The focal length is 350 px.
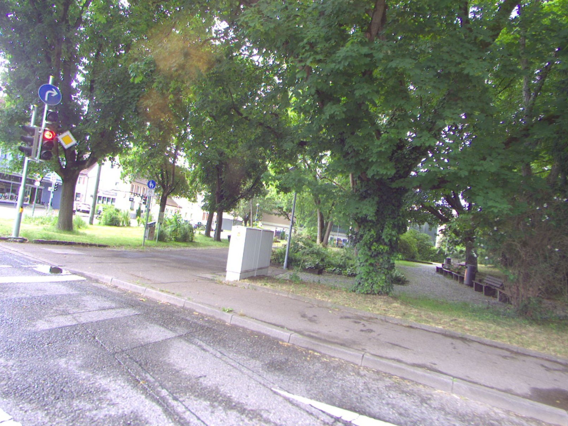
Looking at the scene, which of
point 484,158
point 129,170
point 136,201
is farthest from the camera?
point 136,201

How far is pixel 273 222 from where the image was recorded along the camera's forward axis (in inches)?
2871

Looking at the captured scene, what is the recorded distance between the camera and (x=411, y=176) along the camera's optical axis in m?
8.62

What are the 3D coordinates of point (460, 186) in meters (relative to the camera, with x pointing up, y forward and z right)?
(0.50, 6.92, 3.44)

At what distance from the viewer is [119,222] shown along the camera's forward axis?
30.1 metres

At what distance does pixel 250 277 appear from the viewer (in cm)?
908

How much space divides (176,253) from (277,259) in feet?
14.3

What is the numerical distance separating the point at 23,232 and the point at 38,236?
5.55 feet

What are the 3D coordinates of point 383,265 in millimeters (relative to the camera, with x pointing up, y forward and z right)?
(-1254, 8742, 2480)

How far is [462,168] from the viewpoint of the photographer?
19.9 feet

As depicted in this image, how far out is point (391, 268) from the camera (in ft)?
29.0

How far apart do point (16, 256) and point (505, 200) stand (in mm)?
10809

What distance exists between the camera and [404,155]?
8.59 meters

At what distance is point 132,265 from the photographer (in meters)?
9.49

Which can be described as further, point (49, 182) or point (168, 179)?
point (49, 182)

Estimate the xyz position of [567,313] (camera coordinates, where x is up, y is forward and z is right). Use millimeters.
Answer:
(-2627, 9573, 7681)

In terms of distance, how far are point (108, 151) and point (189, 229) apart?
7306 millimetres

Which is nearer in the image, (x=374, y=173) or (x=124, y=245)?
(x=374, y=173)

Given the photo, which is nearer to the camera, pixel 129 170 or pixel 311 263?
pixel 311 263

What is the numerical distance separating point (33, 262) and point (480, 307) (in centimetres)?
1172

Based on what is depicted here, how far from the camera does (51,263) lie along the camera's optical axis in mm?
8046

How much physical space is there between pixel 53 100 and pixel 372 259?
34.0ft

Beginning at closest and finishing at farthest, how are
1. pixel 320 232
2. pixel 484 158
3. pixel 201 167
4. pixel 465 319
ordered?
pixel 484 158
pixel 465 319
pixel 201 167
pixel 320 232
